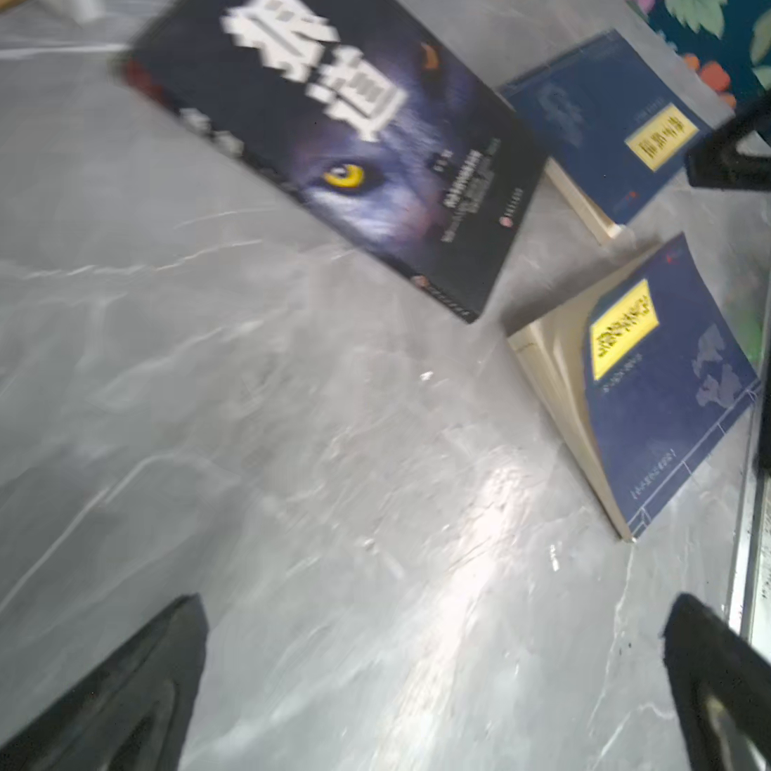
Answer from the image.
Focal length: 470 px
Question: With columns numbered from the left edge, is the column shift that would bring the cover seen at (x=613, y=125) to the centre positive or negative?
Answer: negative

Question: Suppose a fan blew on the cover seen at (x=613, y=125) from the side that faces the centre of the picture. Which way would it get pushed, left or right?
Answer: right

